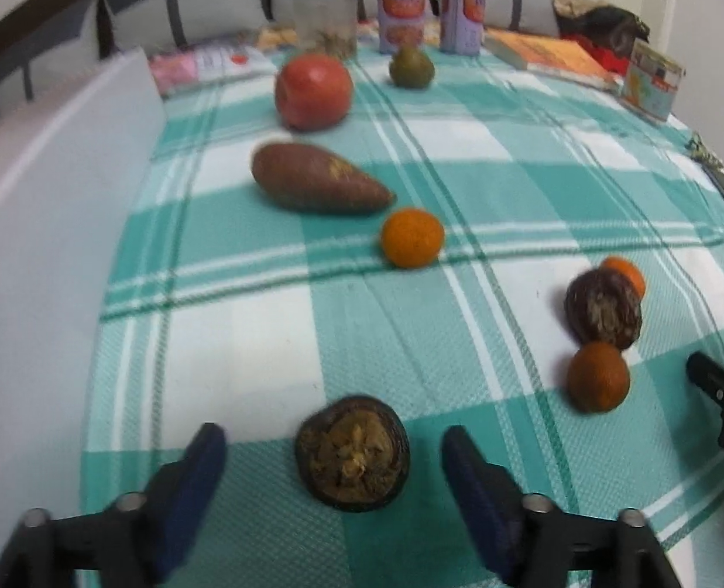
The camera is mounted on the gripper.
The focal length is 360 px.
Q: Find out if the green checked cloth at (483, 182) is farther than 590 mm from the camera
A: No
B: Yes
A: A: No
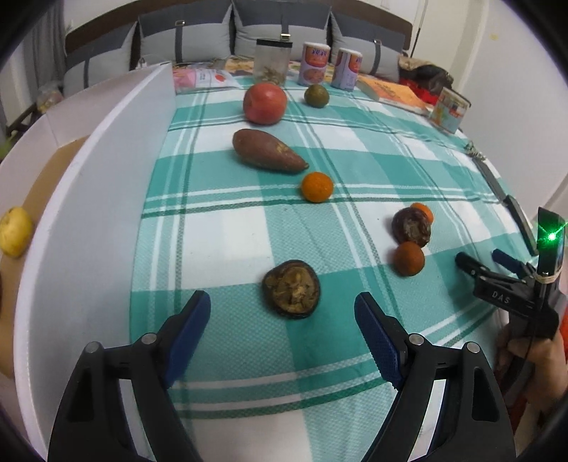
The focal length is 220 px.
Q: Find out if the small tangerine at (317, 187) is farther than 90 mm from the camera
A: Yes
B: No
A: A: Yes
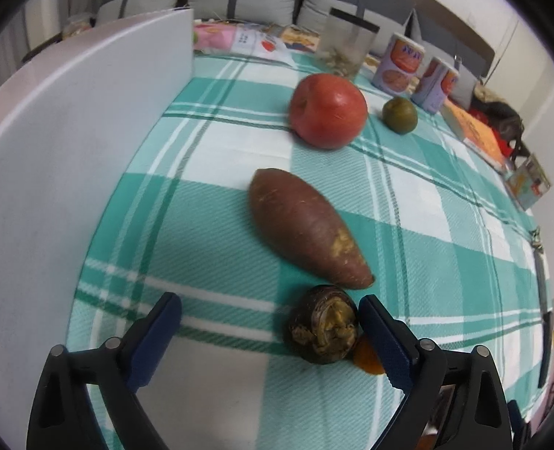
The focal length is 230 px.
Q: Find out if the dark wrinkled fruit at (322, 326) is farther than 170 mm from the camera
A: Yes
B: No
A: B: No
